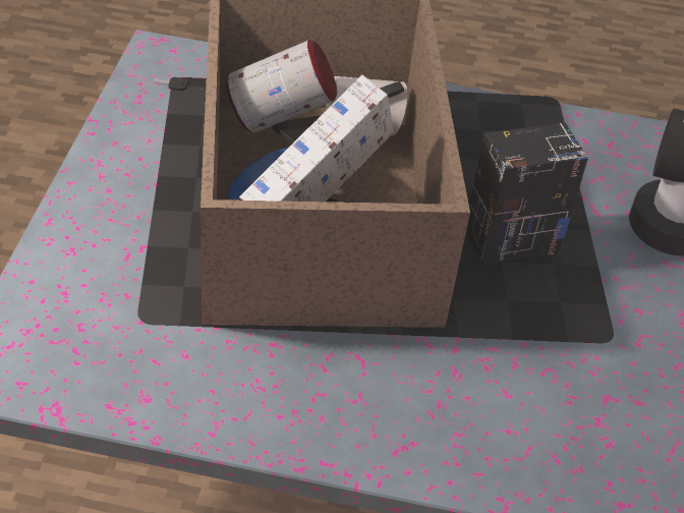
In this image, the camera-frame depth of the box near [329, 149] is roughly 1.1 metres.
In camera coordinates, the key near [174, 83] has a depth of 1.5 metres.
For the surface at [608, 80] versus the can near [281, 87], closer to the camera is the can near [281, 87].
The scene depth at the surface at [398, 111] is 1.4 metres.
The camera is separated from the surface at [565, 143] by 1.2 metres.
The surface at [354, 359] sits 1.2 metres from the camera.
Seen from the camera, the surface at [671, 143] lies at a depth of 1.3 metres.
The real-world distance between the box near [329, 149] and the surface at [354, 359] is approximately 0.2 metres.
